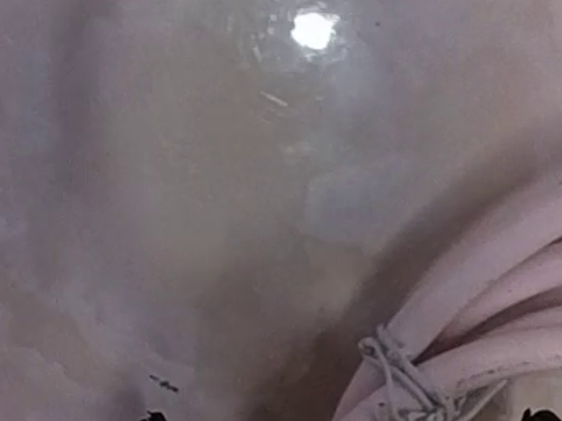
<question>The spot at pixel x=210, y=395 is how far from the spot at pixel x=117, y=241 in m?</question>
<answer>0.036</answer>
<question>Looking at this photo, what's the depth of the spot at pixel x=28, y=408 in m?</question>
<answer>0.126</answer>
<question>Which one is closer to the lens, the spot at pixel x=426, y=82 or the spot at pixel x=87, y=302, in this image?</question>
<answer>spot at pixel x=426, y=82</answer>
<question>Camera-to-spot at pixel x=446, y=167 range in m?</question>
<answer>0.090</answer>
<question>how far away is the spot at pixel x=113, y=280 from the camera in this shot
Use m.</question>
<answer>0.109</answer>
